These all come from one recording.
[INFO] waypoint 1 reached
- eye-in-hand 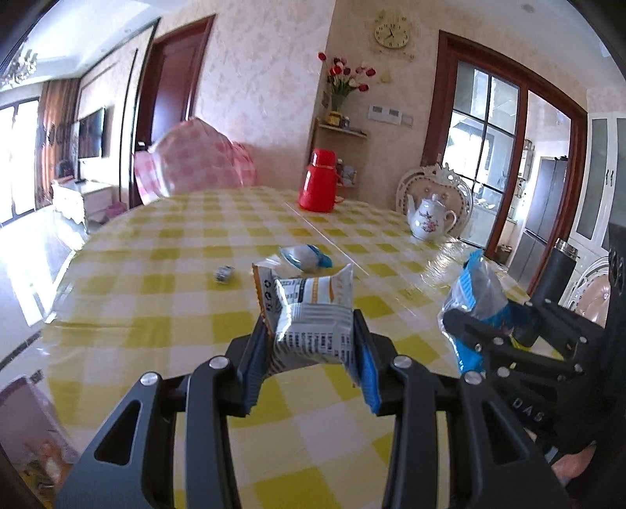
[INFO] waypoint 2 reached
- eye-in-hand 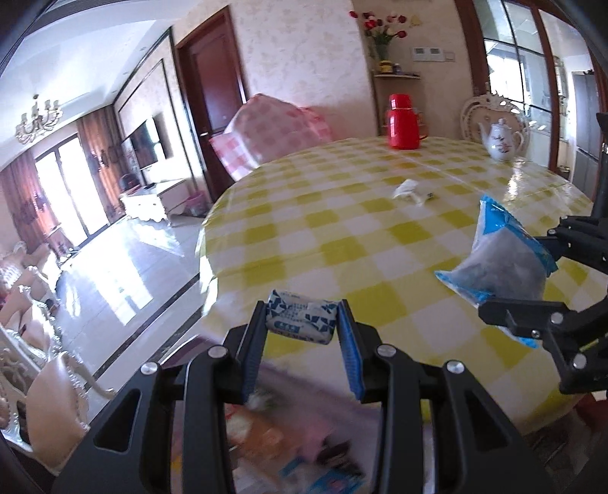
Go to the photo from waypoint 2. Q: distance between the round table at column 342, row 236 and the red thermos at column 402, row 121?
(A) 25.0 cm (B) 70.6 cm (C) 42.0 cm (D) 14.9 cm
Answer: (B) 70.6 cm
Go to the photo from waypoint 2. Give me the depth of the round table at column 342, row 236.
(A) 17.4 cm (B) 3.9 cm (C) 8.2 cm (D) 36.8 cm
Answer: (D) 36.8 cm
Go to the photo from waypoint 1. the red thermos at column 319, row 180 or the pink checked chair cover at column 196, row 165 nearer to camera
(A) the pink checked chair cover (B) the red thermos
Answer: (B) the red thermos
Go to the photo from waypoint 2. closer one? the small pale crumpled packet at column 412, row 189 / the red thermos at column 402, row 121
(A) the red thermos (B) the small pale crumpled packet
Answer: (B) the small pale crumpled packet
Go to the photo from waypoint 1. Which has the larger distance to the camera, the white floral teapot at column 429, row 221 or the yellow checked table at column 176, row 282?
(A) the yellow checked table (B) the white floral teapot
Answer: (B) the white floral teapot
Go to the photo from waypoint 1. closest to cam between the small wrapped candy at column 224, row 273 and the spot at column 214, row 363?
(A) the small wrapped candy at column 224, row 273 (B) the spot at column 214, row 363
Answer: (B) the spot at column 214, row 363
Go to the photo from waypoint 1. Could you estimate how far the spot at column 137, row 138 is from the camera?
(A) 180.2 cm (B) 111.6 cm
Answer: (A) 180.2 cm
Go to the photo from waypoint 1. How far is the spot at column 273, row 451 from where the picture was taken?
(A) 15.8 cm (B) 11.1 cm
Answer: (A) 15.8 cm
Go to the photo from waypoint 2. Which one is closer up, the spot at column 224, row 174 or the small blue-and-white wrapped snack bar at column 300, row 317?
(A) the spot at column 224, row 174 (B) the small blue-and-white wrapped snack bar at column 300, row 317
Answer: (B) the small blue-and-white wrapped snack bar at column 300, row 317
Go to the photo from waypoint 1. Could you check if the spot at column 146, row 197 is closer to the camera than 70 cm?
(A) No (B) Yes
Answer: (A) No
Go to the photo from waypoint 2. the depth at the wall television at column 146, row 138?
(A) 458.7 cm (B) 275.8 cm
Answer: (B) 275.8 cm
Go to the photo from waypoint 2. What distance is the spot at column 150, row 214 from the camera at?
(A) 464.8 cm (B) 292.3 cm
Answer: (B) 292.3 cm
